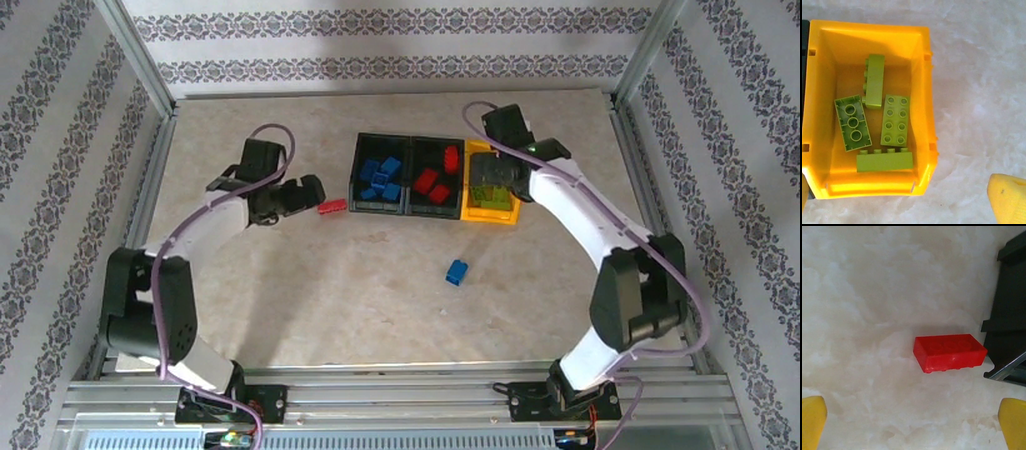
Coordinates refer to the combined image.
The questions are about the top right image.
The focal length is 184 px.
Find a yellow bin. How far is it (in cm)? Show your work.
Position in the image: (870, 29)
Edges: (866, 196), (877, 25)
Size in the image = √((877 - 866)² + (196 - 25)²) = 171 px
True size ≈ 18.0 cm
Distance from the camera = focal length · true size / size in the image = 184 · 18.0 / 171 = 19.4 cm
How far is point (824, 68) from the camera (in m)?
0.185
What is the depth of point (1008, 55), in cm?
28.3
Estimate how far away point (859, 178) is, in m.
0.195
